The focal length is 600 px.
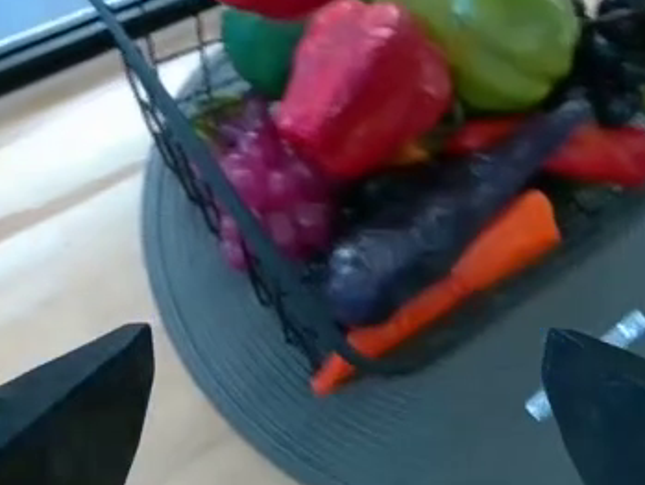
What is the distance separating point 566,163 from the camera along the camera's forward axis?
1.030 feet

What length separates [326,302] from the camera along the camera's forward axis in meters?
0.26

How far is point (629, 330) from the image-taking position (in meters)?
0.34

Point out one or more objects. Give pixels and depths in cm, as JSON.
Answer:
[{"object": "red pepper", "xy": [357, 80], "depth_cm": 24.4}, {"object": "carrot", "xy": [453, 274], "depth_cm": 27.5}, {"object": "green pepper", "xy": [488, 34], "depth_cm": 26.7}]

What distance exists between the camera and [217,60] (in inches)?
15.82

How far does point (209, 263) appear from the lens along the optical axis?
1.076 feet

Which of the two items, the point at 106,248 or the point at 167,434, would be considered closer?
the point at 167,434

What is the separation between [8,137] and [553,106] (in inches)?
12.06

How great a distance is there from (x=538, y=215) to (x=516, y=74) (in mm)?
66

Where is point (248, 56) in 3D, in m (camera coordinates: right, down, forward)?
(-0.036, -0.091, 0.294)

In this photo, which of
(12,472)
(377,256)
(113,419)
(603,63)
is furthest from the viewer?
(603,63)

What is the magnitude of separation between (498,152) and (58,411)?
254mm

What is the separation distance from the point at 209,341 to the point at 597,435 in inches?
9.38

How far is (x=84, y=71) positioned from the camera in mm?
384

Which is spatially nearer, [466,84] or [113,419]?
[113,419]

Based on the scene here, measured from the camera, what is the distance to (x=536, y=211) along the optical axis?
0.947 feet

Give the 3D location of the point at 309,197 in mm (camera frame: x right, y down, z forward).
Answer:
(-6, -21, 276)

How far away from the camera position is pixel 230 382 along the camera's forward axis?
0.979ft
